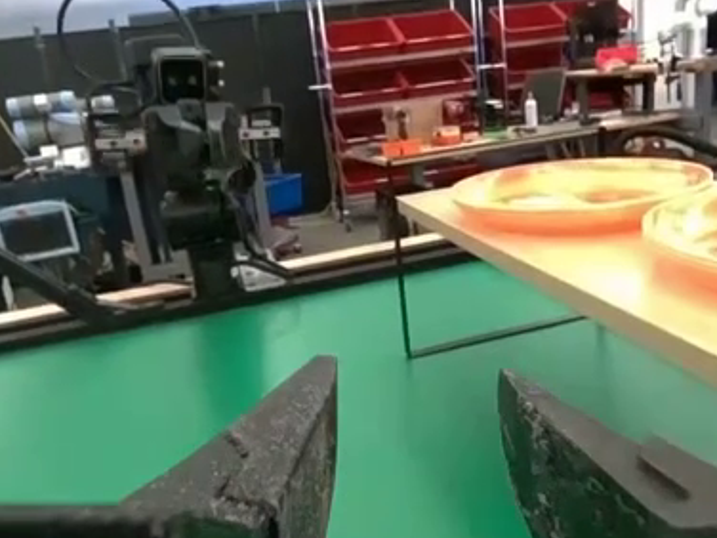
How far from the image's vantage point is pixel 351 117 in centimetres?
387.3

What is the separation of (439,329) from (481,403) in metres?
0.14

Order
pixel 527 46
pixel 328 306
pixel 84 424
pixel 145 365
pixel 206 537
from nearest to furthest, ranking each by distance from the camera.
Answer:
pixel 206 537, pixel 84 424, pixel 145 365, pixel 328 306, pixel 527 46

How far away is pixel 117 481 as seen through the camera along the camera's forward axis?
40.9 cm

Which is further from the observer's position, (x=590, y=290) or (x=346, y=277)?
(x=346, y=277)

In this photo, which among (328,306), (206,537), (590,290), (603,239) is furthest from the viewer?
(328,306)

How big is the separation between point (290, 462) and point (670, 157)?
11.261 feet

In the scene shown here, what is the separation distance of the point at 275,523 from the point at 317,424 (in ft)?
0.06

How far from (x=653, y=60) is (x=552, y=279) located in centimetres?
373.2

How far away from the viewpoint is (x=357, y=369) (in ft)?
1.75

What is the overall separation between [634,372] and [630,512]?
0.45 m

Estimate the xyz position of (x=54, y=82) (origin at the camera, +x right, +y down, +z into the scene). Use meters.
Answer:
(-1.709, -1.044, 3.417)

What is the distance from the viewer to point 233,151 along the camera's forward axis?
59.2 centimetres

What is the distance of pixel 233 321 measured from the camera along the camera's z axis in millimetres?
686

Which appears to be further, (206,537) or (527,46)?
(527,46)

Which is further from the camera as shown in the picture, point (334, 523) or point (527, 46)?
point (527, 46)

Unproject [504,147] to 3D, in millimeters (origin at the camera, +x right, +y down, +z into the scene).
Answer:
(672, -559, 2857)

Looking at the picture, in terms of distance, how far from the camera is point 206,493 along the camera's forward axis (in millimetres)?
60

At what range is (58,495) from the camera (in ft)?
1.32

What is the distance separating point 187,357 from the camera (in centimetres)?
60.0

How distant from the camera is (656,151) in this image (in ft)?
10.20

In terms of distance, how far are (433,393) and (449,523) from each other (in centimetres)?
14.9

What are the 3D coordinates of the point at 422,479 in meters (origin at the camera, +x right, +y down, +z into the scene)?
(0.039, 0.128, 0.373)
